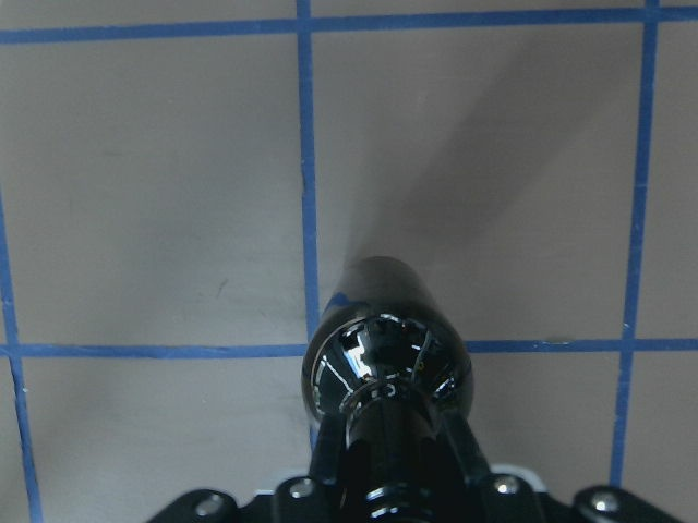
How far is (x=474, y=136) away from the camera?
362 mm

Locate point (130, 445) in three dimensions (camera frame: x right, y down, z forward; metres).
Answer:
(-0.182, 0.151, 0.411)

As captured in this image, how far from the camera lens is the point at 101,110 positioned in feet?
1.203

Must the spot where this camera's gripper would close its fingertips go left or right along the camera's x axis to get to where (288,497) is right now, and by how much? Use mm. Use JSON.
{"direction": "left", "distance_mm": 26}

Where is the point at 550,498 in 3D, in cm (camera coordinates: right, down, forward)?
(4.5, 5.5, 11.6)

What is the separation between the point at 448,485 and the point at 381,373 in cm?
6.3

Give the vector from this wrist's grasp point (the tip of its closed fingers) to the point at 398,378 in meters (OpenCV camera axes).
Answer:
(0.005, -0.015, 0.026)

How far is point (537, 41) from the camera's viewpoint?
35.0cm

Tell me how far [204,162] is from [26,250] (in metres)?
0.156

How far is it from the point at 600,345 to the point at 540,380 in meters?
0.052

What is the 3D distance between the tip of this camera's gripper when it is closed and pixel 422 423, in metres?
0.013

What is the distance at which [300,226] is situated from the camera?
1.236 ft

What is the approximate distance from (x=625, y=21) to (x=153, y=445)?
0.476 metres

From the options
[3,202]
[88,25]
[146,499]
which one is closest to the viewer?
[88,25]

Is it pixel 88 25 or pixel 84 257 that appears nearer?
pixel 88 25

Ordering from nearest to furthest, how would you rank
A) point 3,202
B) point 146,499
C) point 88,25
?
point 88,25
point 3,202
point 146,499

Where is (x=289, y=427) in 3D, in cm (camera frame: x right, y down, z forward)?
(-5.1, 13.4, 40.5)

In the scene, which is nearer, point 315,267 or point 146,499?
point 315,267

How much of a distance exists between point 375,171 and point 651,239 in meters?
0.209

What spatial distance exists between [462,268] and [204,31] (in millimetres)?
253

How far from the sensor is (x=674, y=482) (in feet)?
1.321

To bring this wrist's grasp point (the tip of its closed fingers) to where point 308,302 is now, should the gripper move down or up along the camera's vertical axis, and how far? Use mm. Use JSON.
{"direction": "up", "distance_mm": 26}

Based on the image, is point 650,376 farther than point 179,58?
Yes

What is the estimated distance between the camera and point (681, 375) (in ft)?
1.271

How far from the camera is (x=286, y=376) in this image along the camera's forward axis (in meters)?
0.397

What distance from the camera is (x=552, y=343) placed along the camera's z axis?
1.268ft

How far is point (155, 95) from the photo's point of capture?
1.193 feet
